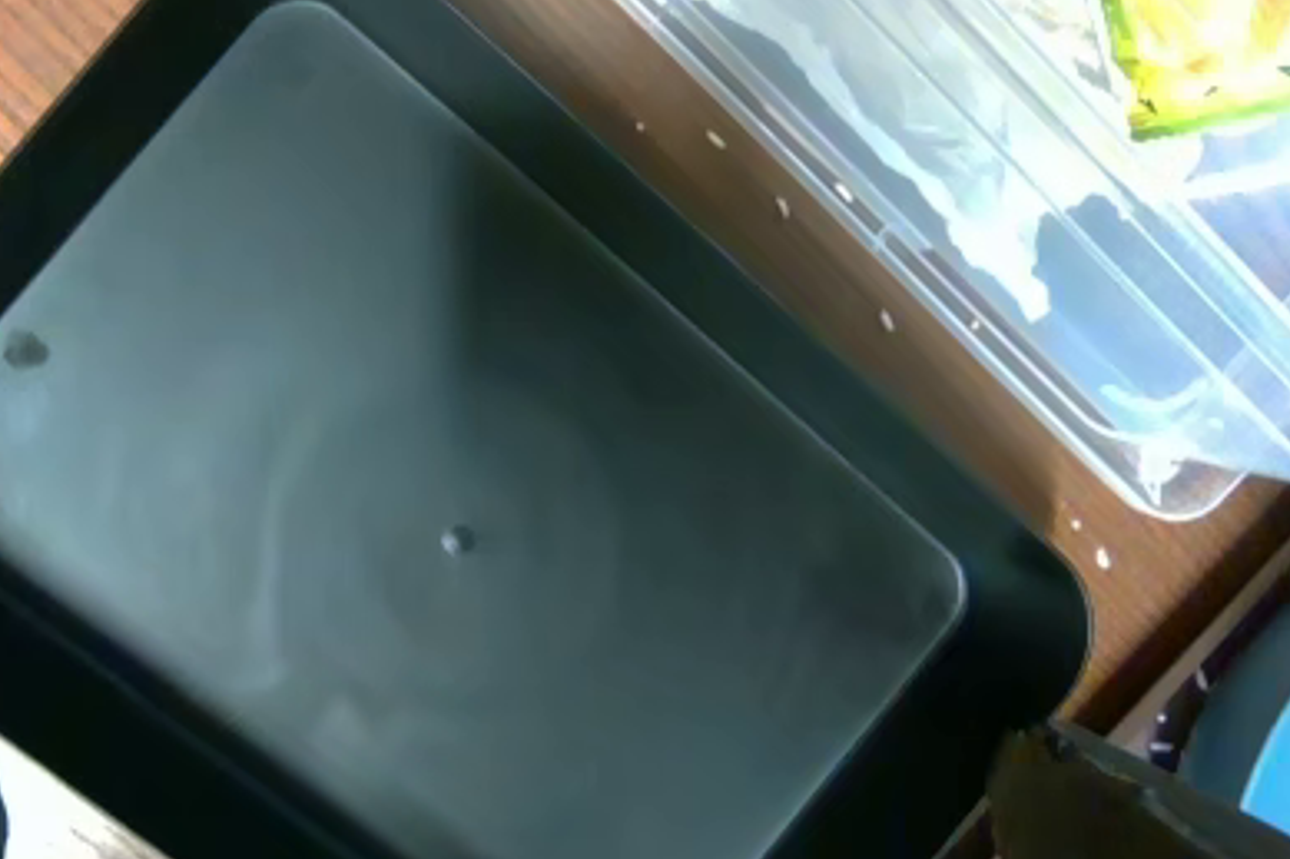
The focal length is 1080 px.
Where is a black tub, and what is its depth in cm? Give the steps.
Position in the image: (329, 469)
Edges: (177, 855), (701, 239)
Span in the image = √((701 - 177)² + (855 - 239)²) = 809 px
Real span ≈ 19.6 cm
Distance = focal length × real span / span in the image = 1080 × 19.6 / 809 = 26.2 cm
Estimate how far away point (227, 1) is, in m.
0.26
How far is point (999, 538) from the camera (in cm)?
27.9
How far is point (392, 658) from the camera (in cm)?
28.4
